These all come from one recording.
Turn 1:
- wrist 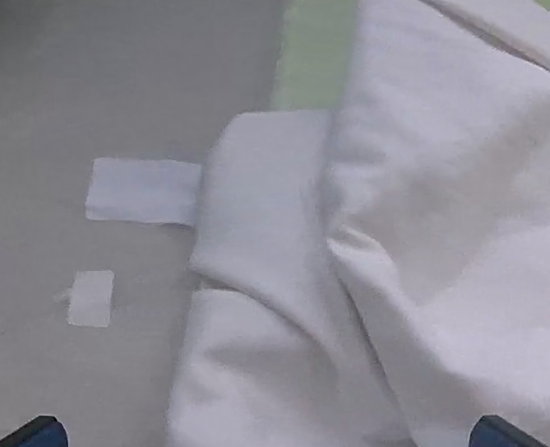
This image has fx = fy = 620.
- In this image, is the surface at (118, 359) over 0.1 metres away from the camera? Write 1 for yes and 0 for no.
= 1
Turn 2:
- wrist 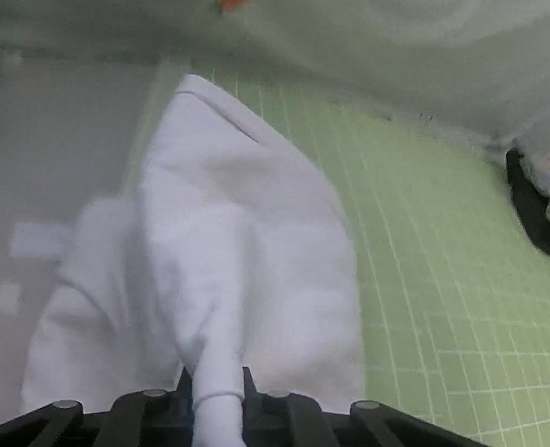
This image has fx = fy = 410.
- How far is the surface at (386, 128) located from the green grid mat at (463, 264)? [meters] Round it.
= 0.28
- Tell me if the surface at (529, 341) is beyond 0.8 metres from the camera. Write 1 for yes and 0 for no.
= 0
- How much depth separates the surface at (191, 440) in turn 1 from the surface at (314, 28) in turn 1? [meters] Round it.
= 0.19
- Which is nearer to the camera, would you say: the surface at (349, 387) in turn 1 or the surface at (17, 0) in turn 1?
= surface at (349, 387) in turn 1
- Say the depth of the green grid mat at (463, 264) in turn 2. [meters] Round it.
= 0.51
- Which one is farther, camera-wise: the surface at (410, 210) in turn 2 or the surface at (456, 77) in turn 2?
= surface at (456, 77) in turn 2
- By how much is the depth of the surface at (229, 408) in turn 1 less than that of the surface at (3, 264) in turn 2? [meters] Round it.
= 0.05
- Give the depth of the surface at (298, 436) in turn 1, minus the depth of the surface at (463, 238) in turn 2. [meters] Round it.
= -0.34
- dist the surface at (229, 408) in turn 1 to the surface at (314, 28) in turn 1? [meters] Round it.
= 0.27
